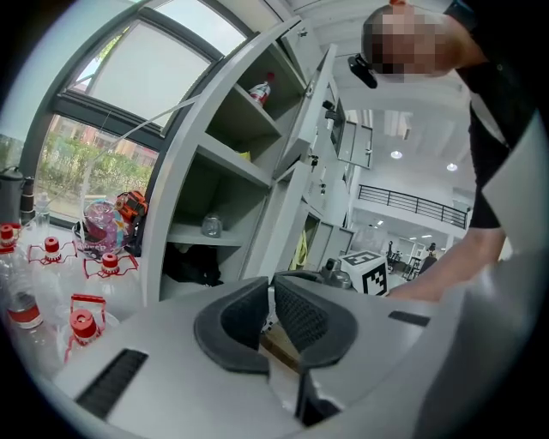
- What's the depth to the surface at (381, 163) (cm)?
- 498.9 cm
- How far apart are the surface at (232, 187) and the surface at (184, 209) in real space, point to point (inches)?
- 10.4 in
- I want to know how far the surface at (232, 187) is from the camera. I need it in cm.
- 56.9 cm
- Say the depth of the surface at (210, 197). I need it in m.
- 0.644 m
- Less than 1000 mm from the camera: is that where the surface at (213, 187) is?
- Yes
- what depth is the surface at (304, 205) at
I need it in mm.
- 614 mm
